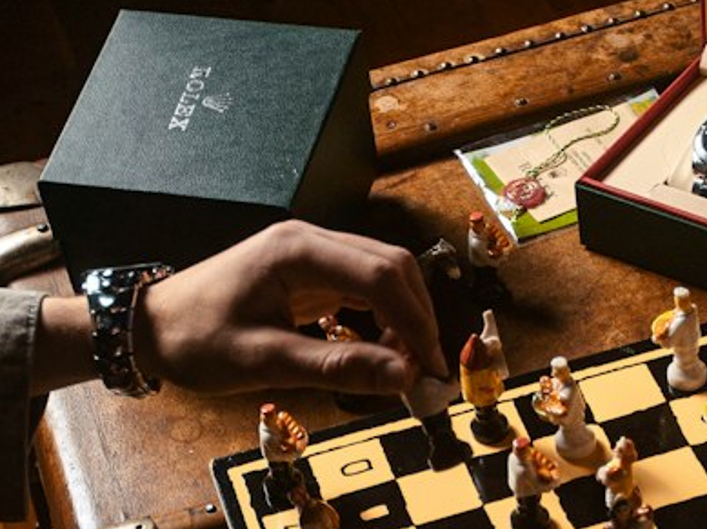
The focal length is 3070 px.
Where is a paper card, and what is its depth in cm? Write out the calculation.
Pixel: (547, 164)
Edge pixels: (489, 208), (653, 88)
Span in the image = √((653 − 489)² + (208 − 88)²) = 203 px
Physical span ≈ 10.0 cm
Distance = focal length × physical span / span in the image = 3070 × 10.0 / 203 = 151.2 cm
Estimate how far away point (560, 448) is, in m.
1.372
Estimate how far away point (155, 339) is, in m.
1.346
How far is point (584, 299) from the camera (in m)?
1.457
